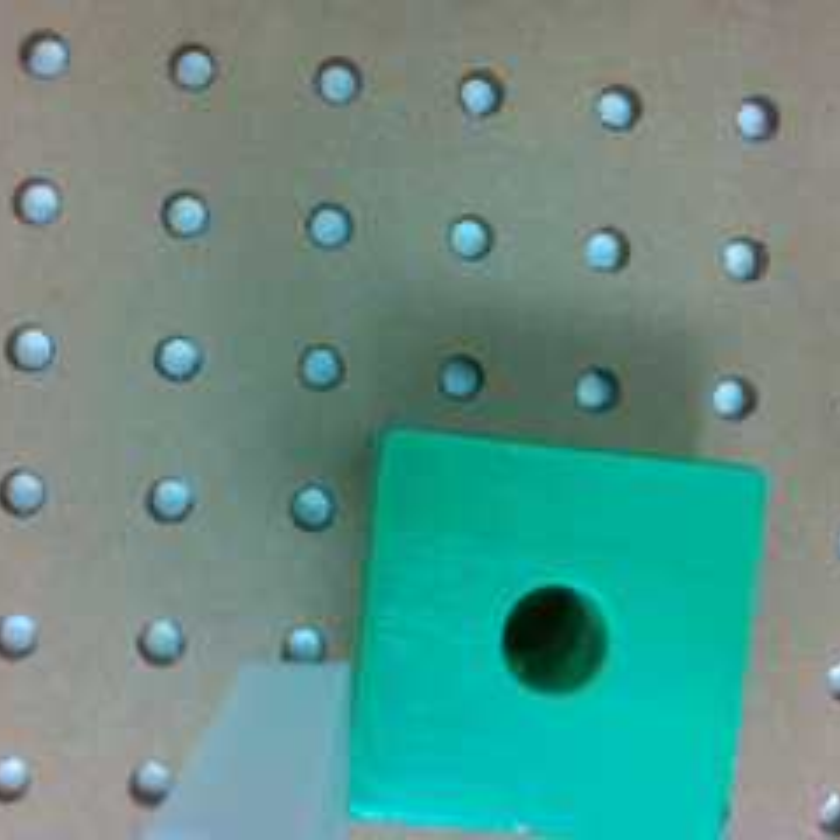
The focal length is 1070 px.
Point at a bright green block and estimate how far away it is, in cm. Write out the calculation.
Location: (477, 733)
Edge pixels: (363, 620), (743, 661)
Apparent size = √((743 - 363)² + (661 - 620)²) = 382 px
Physical size ≈ 5.9 cm
Distance = focal length · physical size / apparent size = 1070 · 5.9 / 382 = 16.5 cm
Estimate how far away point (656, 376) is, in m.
0.196
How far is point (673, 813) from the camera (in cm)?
16.7
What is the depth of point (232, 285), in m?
0.190
